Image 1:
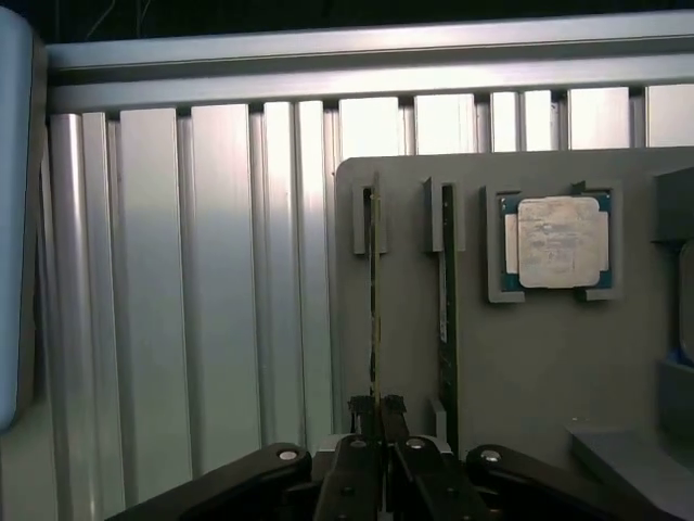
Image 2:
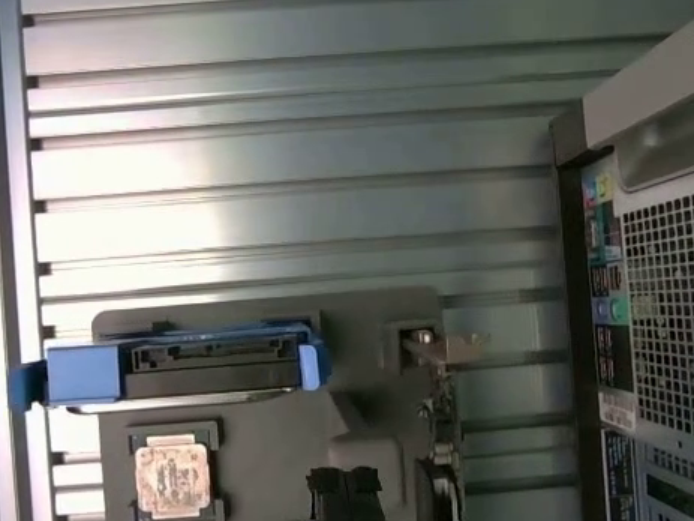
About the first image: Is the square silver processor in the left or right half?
right
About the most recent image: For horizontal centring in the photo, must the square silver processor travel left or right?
right
